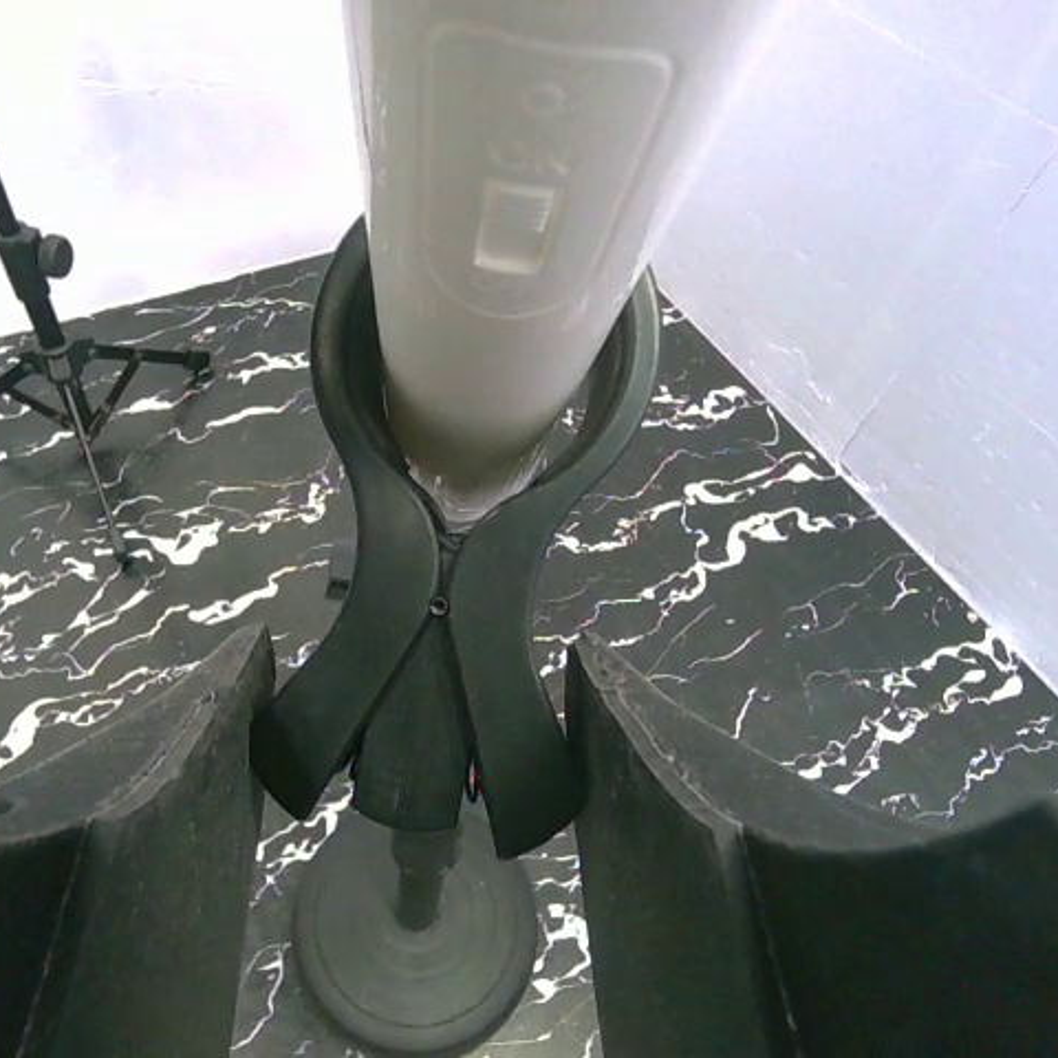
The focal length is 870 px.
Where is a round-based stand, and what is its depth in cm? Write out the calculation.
Position in the image: (413, 990)
Endpoints: (294, 935), (536, 930)
Size in the image = sqrt((536 - 294)**2 + (935 - 930)**2) = 242 px
True size ~ 11.2 cm
Depth = focal length * true size / size in the image = 870 * 11.2 / 242 = 40.3 cm
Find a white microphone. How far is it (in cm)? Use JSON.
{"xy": [534, 131], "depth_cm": 7.1}
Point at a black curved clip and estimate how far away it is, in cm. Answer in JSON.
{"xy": [422, 693], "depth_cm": 12.8}
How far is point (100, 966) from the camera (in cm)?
7.0
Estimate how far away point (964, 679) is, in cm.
49.2
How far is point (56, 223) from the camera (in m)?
0.636
